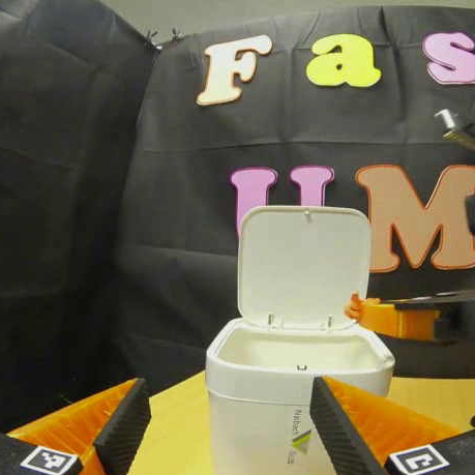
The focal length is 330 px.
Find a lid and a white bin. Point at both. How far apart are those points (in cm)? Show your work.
Lid: pixel (305, 245), depth ~ 42.8 cm
White bin: pixel (292, 340), depth ~ 43.1 cm
Difference in the image plane ~ 15.5 cm
Depth difference = 43.1 - 42.8 = 0.3 cm
Straight-line distance = sqrt(difference in the image plane**2 + depth difference**2) = sqrt(15.5**2 + 0.3**2) = 15.5 cm
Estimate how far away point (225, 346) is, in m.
0.368
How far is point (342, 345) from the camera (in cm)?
41.5
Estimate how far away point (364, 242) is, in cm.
41.7
